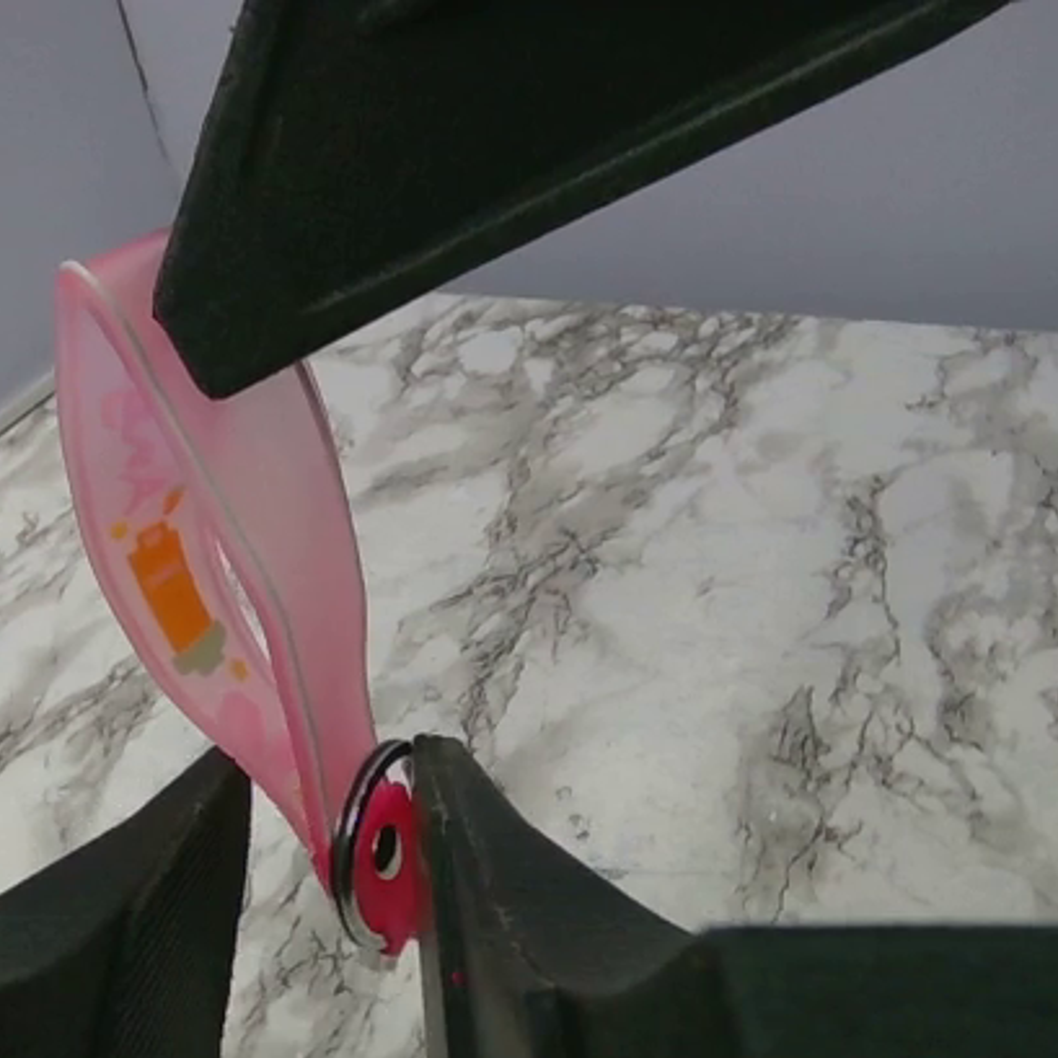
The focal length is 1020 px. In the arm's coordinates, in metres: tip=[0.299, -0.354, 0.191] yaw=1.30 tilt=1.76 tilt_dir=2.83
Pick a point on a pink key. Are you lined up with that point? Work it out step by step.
Pink key: pixel (221, 554)
Spot straight below the gripper: (330, 760)
Offset right in the picture ≈ -0.005 m
Offset up in the picture ≈ -0.001 m
Picture right, in the arm's axes = (cos(yaw), sin(yaw)) = (cos(1.30), sin(1.30)) = (0.267, 0.964)
Picture up, in the arm's axes = (-sin(yaw), cos(yaw)) = (-0.964, 0.267)
Move = offset right × picture right + offset up × picture up = -0.005 × (0.267, 0.964) + (-0.001) × (-0.964, 0.267) = (0.000, -0.005) m
Goal = tip + move = (0.299, -0.354) + (0.000, -0.005) = (0.299, -0.359) m
Distance to move = √(0.000² + (-0.005)²) = 0.005 m
Lined up (within 0.02 m)? 0.005 < 0.02, so yes
